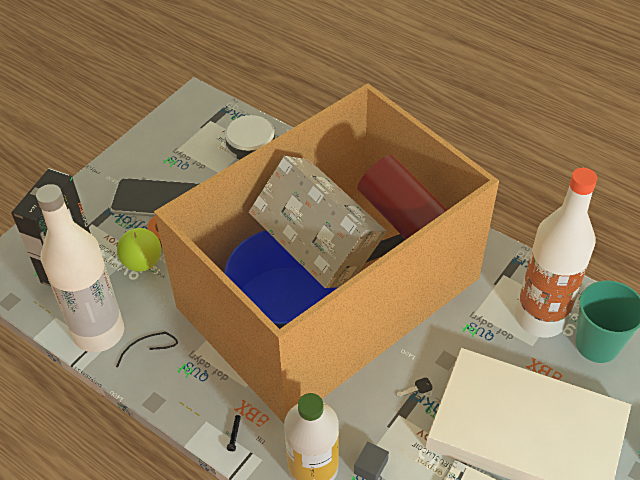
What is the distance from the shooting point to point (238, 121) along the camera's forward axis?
156.9 centimetres

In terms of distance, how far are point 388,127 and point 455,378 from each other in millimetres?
381

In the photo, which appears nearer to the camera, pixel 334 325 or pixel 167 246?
pixel 334 325

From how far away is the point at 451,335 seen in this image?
133.2 centimetres

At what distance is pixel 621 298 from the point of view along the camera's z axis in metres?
1.28

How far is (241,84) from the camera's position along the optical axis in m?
2.88

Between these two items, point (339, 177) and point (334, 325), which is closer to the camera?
point (334, 325)

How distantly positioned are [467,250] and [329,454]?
363 mm

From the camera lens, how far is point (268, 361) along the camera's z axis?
1152 mm

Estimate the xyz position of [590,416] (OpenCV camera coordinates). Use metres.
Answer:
(0.357, 0.233, 1.208)

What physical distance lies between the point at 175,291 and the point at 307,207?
0.794 ft

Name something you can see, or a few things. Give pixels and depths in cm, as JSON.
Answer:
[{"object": "bottle", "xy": [78, 276], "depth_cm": 118.5}, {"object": "mug", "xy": [399, 196], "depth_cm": 122.2}]

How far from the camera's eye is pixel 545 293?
1.25m

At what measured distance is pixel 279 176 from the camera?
4.148ft

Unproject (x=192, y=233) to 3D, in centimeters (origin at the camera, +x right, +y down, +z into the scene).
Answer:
(-17.7, -0.9, 126.9)

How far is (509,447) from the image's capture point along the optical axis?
1182 mm

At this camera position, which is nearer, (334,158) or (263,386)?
(263,386)

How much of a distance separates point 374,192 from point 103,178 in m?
0.53
